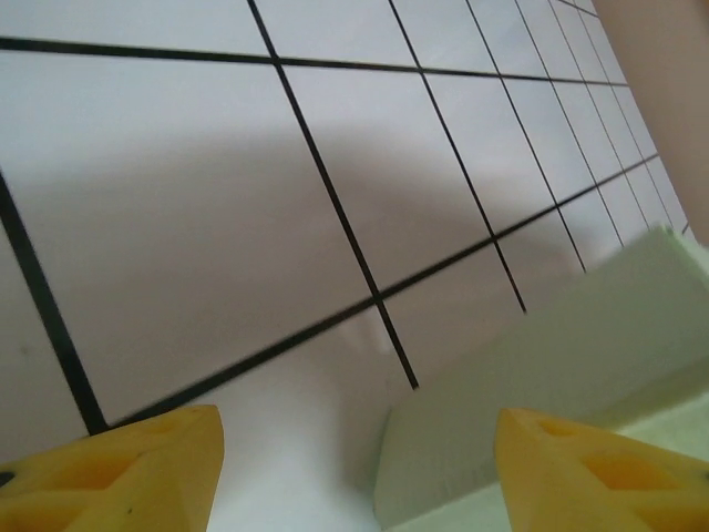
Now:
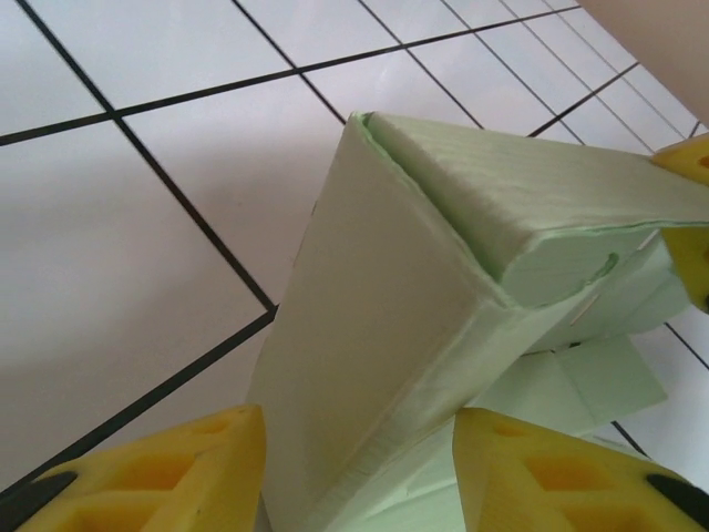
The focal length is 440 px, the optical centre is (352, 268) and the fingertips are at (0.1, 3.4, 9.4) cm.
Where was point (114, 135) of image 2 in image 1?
[278, 92]
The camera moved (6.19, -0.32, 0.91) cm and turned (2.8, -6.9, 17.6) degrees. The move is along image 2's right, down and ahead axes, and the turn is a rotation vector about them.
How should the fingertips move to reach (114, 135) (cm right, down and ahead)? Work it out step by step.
Same point in image 1: (278, 92)
Lens distortion: small
With the camera's turn undone = (278, 92) rotated by (-2.8, 6.9, -17.6) degrees = (287, 141)
Disparity in x = 287 - 114 = 173 px
Pixels from centre = 287 - 352 = -65 px
Depth = (focal length * move right - pixels from centre * move ahead) / disparity = (440 * 6.19 - (-65) * 0.91) / 173 = (2723.6 - (-59.15)) / 173 = 2782.75 / 173 = 16.1 cm
Right of the camera = (x - centre x) * depth / focal length = (114 - 352) * 16.1 / 440 = -8.7 cm
Down from the camera = (y - centre y) * depth / focal length = (135 - 268) * 16.1 / 440 = -4.9 cm
Offset = (right, down, depth) - fingertips = (-8.7, -4.9, 16.1) - (0.1, 3.4, 9.4) = (-8.8, -8.3, 6.7) cm
Would the fingertips close on that exact spot? no
